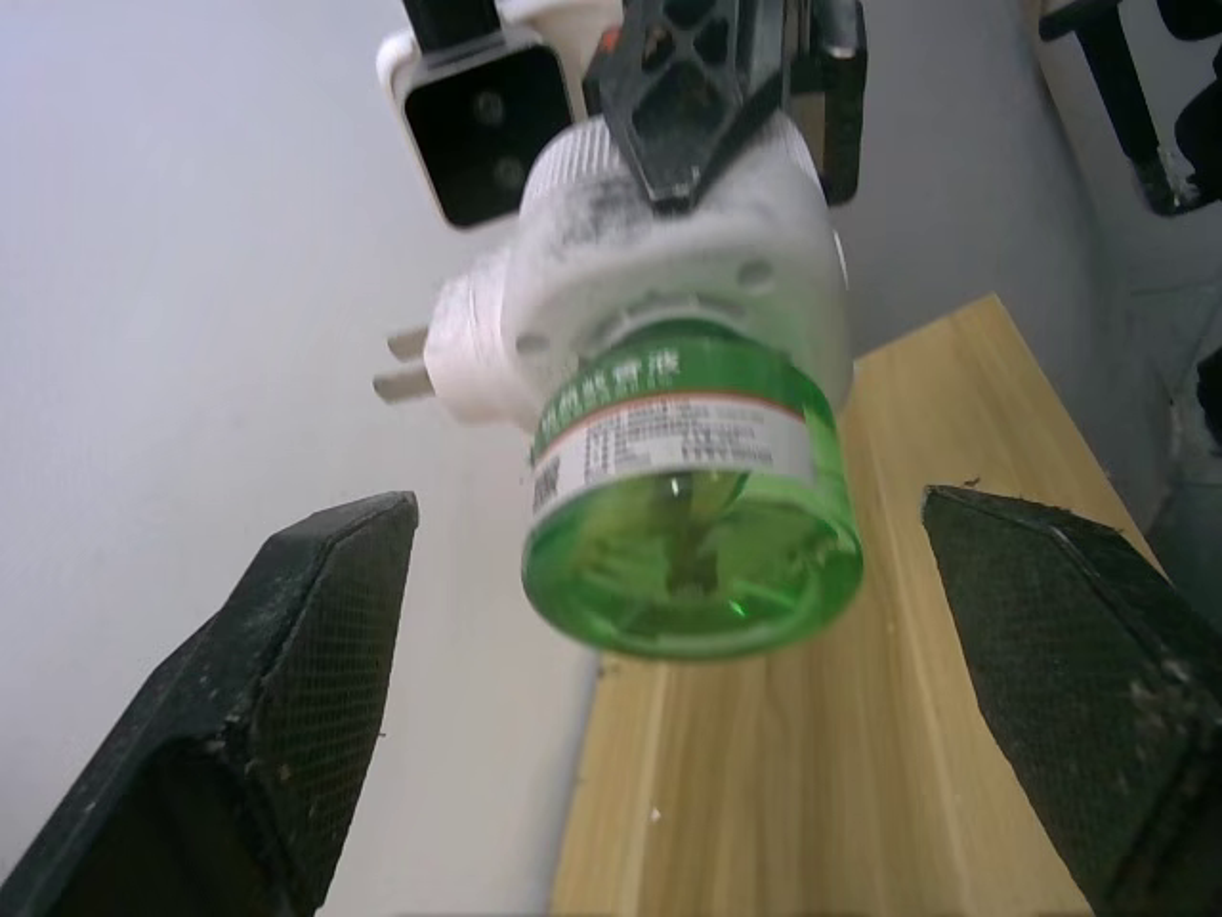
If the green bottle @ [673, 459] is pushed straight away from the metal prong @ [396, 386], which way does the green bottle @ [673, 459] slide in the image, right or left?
Right.
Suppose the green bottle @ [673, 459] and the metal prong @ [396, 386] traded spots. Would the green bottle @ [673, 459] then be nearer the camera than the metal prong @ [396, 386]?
No.
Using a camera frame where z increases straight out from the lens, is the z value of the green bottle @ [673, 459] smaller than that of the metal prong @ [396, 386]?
Yes.
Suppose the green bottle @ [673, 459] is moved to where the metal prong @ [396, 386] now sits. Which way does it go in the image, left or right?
Left.
